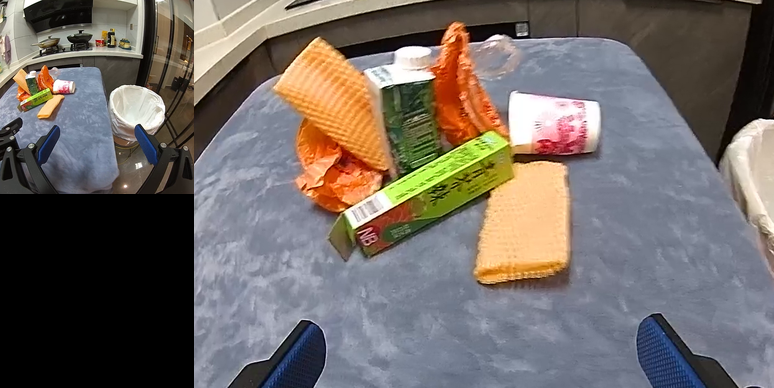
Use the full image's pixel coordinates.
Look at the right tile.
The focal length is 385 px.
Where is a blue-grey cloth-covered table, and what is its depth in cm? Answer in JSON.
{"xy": [451, 363], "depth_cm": 24.0}
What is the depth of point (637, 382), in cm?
21.5
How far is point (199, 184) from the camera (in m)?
0.427
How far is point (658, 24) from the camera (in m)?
0.815
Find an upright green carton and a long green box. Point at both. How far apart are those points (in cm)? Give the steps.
Upright green carton: at (407, 113), depth ~ 28.7 cm
Long green box: at (425, 196), depth ~ 30.3 cm
Difference across the image ~ 6.5 cm
Depth difference = 30.3 - 28.7 = 1.6 cm
Straight-line distance = sqrt(difference across the image**2 + depth difference**2) = sqrt(6.5**2 + 1.6**2) = 6.7 cm
